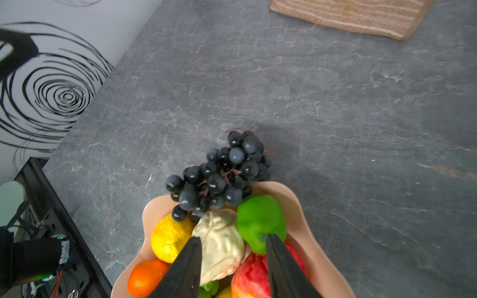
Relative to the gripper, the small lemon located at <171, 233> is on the left.
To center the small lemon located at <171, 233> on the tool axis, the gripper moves 0.070 meters to the left and 0.084 meters down.
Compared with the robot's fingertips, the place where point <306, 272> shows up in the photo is lower.
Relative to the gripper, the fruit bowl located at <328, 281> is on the right.
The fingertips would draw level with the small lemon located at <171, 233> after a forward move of 0.071 meters.
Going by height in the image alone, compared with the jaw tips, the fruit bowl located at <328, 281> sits lower.
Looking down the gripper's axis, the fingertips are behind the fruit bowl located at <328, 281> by 0.020 meters.
